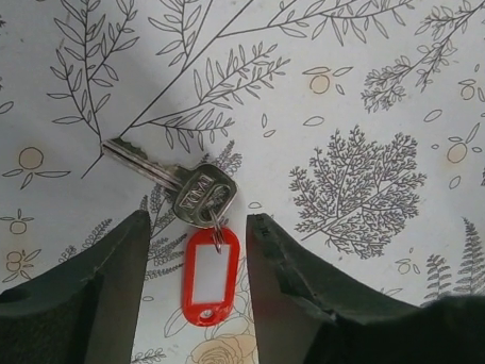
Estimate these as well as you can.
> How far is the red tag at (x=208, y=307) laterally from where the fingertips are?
right 0.005 m
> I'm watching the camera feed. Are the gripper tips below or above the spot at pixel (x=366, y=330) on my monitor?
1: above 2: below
1
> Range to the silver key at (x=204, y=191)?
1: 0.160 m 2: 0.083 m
1
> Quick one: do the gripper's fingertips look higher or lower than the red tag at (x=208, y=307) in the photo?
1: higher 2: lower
1
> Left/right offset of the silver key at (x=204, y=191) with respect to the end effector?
right 0.003 m
